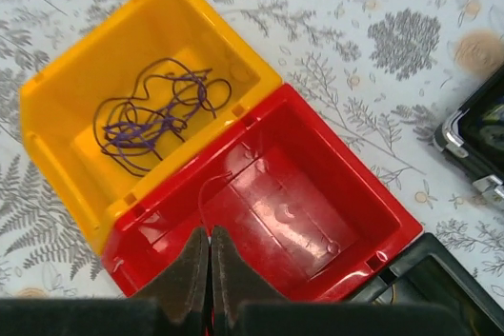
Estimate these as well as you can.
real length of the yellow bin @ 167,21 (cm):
18
